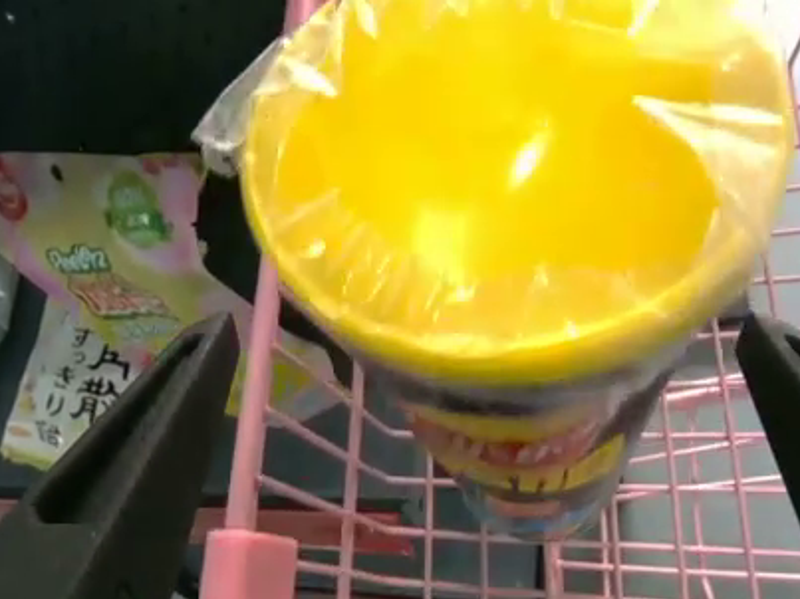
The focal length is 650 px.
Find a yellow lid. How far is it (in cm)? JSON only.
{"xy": [519, 151], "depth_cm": 8.0}
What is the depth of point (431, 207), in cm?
8.0
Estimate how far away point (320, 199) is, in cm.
8.3
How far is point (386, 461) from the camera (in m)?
0.425
